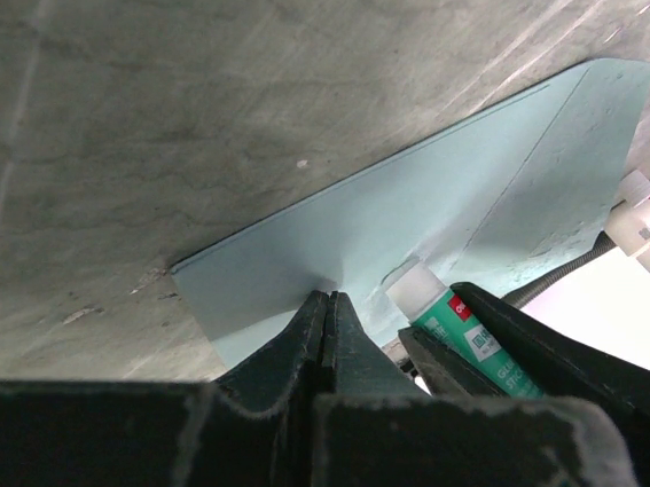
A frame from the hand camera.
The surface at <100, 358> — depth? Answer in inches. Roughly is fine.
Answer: 4in
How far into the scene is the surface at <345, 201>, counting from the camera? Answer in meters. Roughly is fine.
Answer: 0.10m
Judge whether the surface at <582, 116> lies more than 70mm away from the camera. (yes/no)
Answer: yes
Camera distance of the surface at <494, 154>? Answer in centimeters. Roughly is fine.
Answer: 13cm
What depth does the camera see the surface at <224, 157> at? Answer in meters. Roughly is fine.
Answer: 0.07m
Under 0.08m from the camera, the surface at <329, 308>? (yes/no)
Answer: no
